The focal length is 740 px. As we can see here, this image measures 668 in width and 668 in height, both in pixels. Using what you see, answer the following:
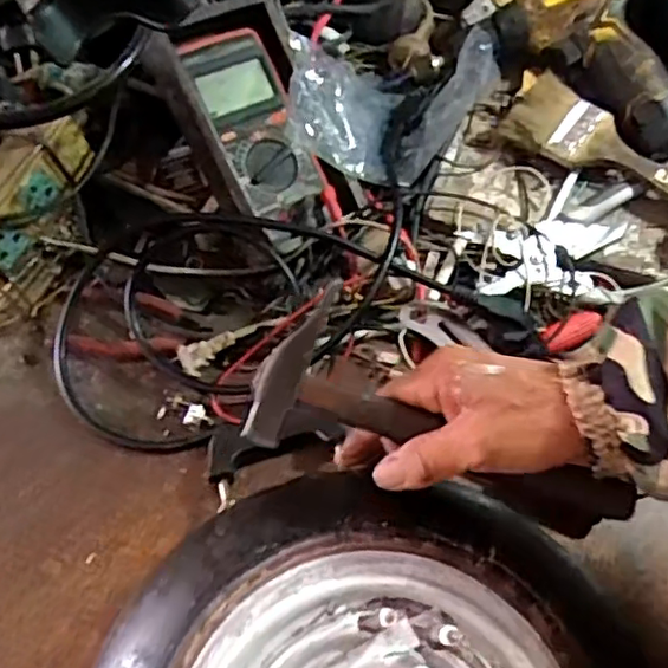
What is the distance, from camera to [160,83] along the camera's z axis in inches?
24.64

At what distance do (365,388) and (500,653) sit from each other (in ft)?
0.897

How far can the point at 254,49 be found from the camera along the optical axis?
63.5 centimetres

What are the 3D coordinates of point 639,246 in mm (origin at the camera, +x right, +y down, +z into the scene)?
(260, -75, 630)

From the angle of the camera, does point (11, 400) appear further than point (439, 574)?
Yes

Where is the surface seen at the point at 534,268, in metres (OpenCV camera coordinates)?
(0.166, -0.054, 0.612)

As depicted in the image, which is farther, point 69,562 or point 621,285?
point 621,285

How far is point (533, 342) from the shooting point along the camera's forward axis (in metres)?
0.581

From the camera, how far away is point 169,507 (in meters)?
0.557

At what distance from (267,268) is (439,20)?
400mm

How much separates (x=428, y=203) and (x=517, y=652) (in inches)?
15.50

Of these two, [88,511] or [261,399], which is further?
[88,511]

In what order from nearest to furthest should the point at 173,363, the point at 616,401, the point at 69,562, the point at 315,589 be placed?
the point at 616,401 → the point at 315,589 → the point at 69,562 → the point at 173,363

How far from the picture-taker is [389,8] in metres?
0.771

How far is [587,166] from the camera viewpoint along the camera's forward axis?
25.95 inches

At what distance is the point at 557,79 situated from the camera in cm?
67.7

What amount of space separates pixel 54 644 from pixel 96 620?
0.104 feet

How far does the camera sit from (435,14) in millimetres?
840

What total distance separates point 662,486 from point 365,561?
154mm

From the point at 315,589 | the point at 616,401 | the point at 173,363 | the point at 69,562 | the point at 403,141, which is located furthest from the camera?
the point at 403,141

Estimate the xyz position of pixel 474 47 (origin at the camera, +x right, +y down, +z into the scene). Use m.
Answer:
(0.118, -0.240, 0.620)

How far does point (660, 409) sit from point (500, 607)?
0.437 ft

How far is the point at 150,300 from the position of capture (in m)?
0.637
